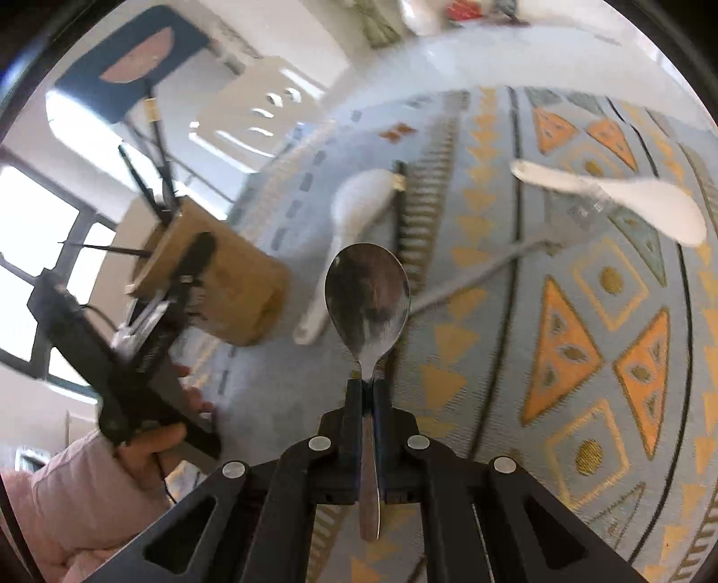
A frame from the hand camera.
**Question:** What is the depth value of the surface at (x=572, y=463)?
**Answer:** Approximately 9.4 cm.

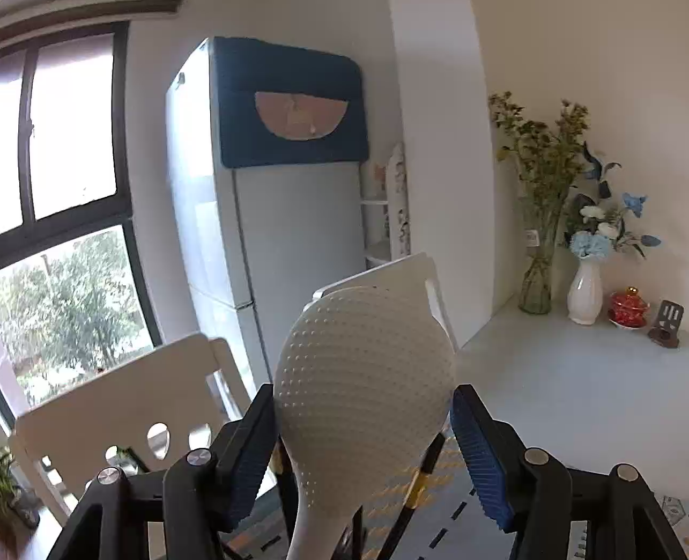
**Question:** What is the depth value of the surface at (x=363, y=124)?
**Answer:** Approximately 107.3 cm.

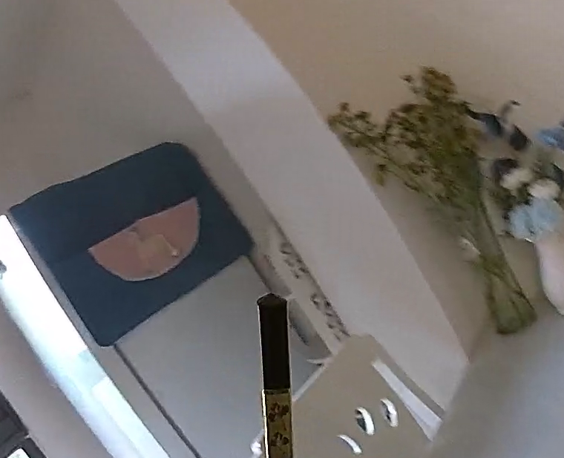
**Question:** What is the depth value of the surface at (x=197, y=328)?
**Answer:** Approximately 112.1 cm.

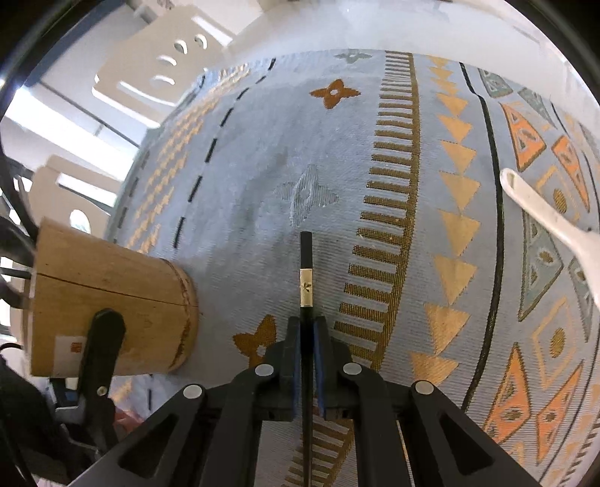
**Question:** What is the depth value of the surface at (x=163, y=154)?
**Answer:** Approximately 21.1 cm.

